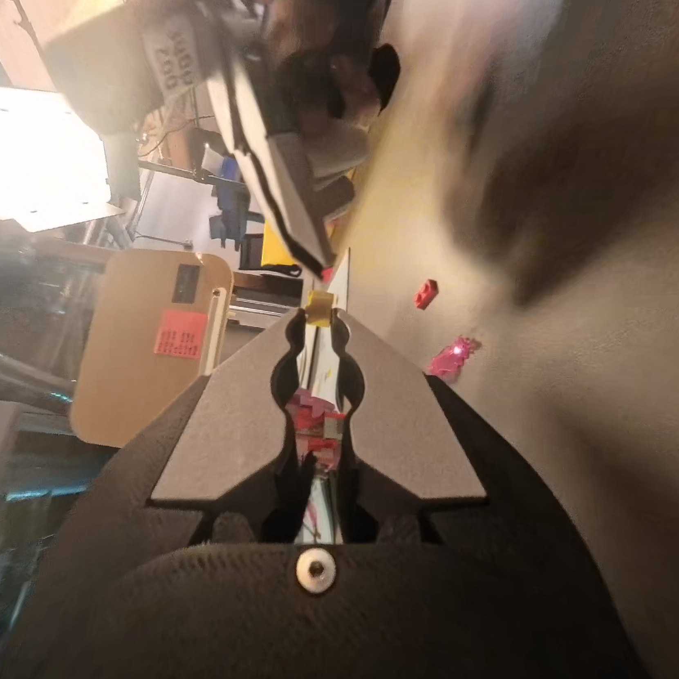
Which lies at the greater depth: the surface at 17,149 or the surface at 361,583?

The surface at 17,149

Which lies at the greater depth: the surface at 202,586 or the surface at 311,377?

The surface at 311,377

Which lies at the greater depth: the surface at 664,272 or the surface at 1,247?

The surface at 1,247

The surface at 524,604 is how far from the camera? In centimetres, please.

4.8 cm

